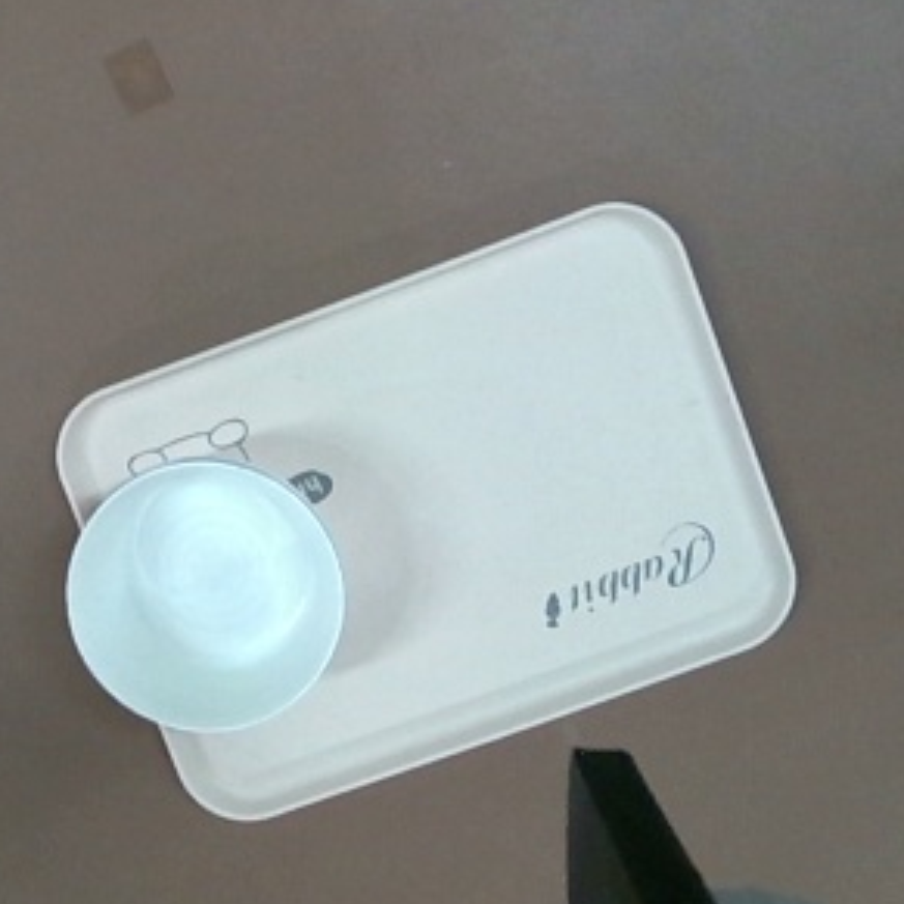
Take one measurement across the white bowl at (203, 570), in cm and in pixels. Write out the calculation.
True size ≈ 11.8 cm
Edge pixels: (145, 476), (266, 718)
Size in pixels = √((266 - 145)² + (718 - 476)²) = 271 px
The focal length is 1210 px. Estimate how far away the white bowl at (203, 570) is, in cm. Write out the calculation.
Depth = focal length × true size / size in pixels = 1210 × 11.8 / 271 = 52.7 cm
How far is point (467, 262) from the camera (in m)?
0.554
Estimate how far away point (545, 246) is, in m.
0.552
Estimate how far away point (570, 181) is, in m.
0.552
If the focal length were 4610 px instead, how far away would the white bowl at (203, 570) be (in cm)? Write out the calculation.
Depth = focal length × true size / size in pixels = 4610 × 11.8 / 271 = 200.7 cm
